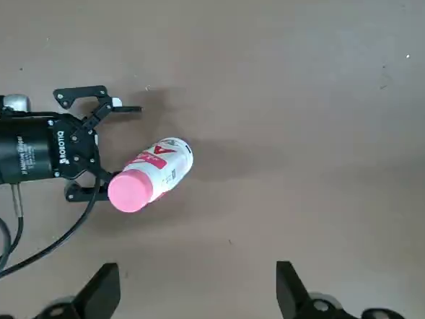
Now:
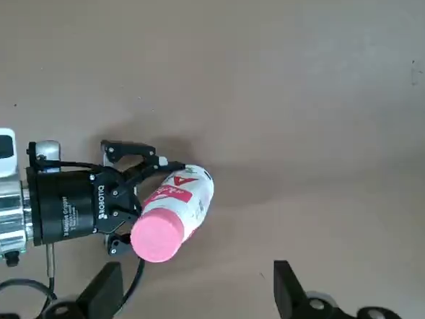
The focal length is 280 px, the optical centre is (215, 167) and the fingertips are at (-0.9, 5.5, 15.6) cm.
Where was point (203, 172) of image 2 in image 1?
[184, 146]
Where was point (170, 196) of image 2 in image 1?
[147, 161]
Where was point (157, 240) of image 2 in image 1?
[129, 195]
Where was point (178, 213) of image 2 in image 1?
[150, 176]
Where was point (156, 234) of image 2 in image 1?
[128, 190]
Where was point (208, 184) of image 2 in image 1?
[186, 156]
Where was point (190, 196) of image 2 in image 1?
[164, 164]
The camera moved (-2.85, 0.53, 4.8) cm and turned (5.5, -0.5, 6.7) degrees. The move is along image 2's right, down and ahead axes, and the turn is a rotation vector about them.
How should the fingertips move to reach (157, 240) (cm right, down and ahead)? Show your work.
In image 1: (129, 195)
Lens distortion: small
Without the rotation = (129, 195) rotated by (-5.5, 0.5, -6.7) degrees = (136, 232)
Parallax in x = 136 - 157 = -21 px
Pixels from centre = 136 - 215 = -79 px
Depth = (focal length × move right - pixels from centre × move ahead) / parallax = (280 × (-2.85) - (-79) × 4.8) / (-21) = (-798 - (-379.2)) / (-21) = -418.8 / (-21) = 19.9 cm
Right of the camera = (x - centre x) × depth / focal length = (157 - 215) × 19.9 / 280 = -4.1 cm
Down from the camera = (y - centre y) × depth / focal length = (240 - 167) × 19.9 / 280 = 5.2 cm
Offset = (right, down, depth) - fingertips = (-4.1, 5.2, 19.9) - (-0.9, 5.5, 15.6) = (-3.2, -0.3, 4.3) cm
Between the fingers? no
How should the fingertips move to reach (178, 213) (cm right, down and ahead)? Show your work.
In image 1: (150, 176)
Lens distortion: small
Without the rotation = (150, 176) rotated by (-5.5, 0.5, -6.7) degrees = (155, 210)
Parallax in x = 155 - 178 = -23 px
Pixels from centre = 155 - 215 = -60 px
Depth = (focal length × move right - pixels from centre × move ahead) / parallax = (280 × (-2.85) - (-60) × 4.8) / (-23) = (-798 - (-288)) / (-23) = -510 / (-23) = 22.2 cm
Right of the camera = (x - centre x) × depth / focal length = (178 - 215) × 22.2 / 280 = -2.9 cm
Down from the camera = (y - centre y) × depth / focal length = (213 - 167) × 22.2 / 280 = 3.6 cm
Offset = (right, down, depth) - fingertips = (-2.9, 3.6, 22.2) - (-0.9, 5.5, 15.6) = (-2.0, -1.9, 6.6) cm
Between the fingers? no
